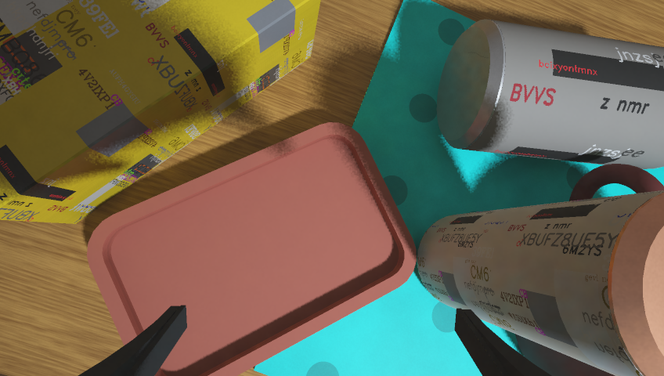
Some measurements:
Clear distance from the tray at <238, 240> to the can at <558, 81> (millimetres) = 42
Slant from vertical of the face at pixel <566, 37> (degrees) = 57
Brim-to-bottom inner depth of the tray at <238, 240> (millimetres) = 9
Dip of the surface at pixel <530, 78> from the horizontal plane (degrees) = 14
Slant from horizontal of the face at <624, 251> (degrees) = 45
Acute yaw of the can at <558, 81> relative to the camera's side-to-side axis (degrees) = 4
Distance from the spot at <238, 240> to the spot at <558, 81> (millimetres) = 172
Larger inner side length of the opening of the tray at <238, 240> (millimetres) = 136
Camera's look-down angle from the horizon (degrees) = 79
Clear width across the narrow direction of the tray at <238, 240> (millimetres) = 83
